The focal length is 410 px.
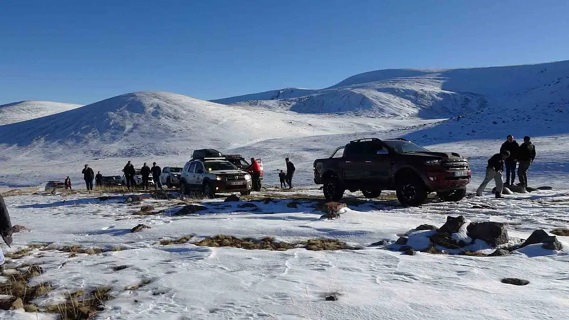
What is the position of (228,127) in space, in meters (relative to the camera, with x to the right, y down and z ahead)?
(-10.52, -6.21, 77.81)

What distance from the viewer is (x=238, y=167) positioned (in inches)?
831

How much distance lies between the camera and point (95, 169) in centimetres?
5062

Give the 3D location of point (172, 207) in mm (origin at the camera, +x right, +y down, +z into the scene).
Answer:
(-3410, 1436, 12523)

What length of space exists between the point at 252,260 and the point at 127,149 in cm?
6464

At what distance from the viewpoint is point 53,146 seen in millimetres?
72938

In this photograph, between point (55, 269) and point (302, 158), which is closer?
point (55, 269)

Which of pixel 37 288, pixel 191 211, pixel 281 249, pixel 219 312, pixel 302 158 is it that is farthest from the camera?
pixel 302 158

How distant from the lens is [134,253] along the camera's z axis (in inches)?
265

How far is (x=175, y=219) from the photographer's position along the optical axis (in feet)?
33.2

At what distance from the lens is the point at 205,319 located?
3926 mm

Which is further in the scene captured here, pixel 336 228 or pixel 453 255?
pixel 336 228

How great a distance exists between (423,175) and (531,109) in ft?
173

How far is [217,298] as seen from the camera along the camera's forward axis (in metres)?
4.48

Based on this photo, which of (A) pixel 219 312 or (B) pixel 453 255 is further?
(B) pixel 453 255

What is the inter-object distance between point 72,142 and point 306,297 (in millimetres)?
79615

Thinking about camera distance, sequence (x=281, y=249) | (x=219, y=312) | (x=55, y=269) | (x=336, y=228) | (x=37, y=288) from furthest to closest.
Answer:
(x=336, y=228)
(x=281, y=249)
(x=55, y=269)
(x=37, y=288)
(x=219, y=312)

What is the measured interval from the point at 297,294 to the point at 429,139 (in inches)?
1829

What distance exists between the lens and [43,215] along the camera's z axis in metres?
11.9

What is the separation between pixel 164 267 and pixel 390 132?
5496 cm

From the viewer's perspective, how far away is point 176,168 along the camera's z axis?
26.2m

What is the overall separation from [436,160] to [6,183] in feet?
154

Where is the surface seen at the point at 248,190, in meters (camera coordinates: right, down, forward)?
(-1.40, 1.19, 16.20)
